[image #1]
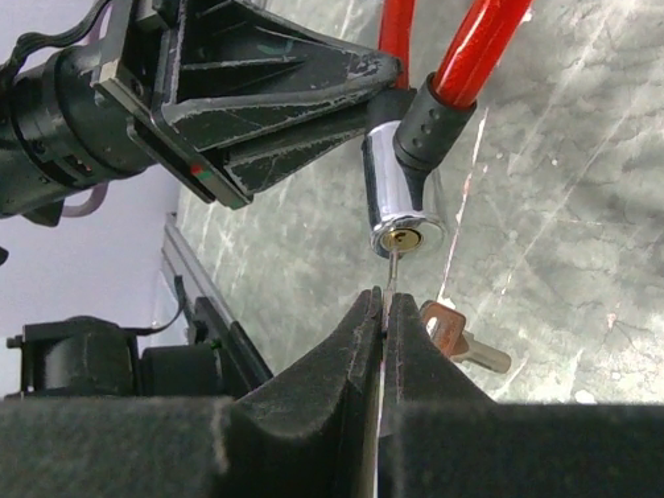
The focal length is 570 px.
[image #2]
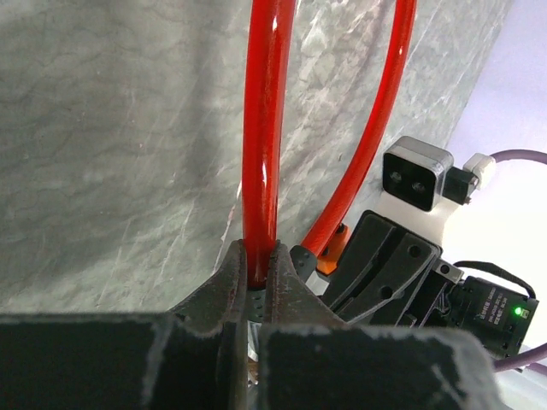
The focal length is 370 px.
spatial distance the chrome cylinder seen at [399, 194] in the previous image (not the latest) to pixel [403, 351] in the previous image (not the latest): 8 centimetres
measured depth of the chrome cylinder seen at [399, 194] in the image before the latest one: 17 centimetres
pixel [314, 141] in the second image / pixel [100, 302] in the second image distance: 16 centimetres
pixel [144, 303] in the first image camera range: 77 centimetres
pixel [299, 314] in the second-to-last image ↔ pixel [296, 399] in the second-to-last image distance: 31 centimetres
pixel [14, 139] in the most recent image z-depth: 10 centimetres
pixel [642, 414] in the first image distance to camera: 3 centimetres
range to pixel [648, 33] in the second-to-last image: 16 centimetres
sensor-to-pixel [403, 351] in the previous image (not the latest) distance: 10 centimetres
